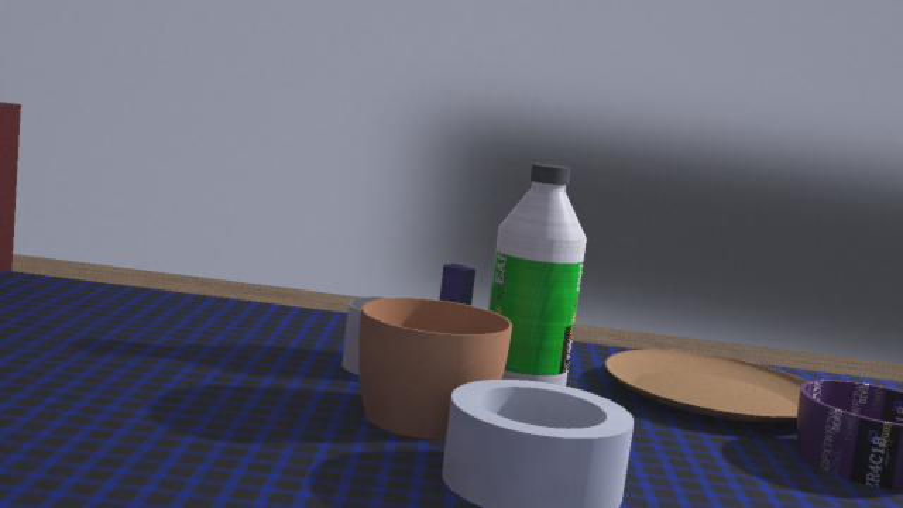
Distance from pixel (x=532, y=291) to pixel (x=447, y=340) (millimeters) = 155
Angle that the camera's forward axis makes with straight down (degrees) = 81
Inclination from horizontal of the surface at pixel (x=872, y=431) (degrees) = 88
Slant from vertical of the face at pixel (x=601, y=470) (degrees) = 0
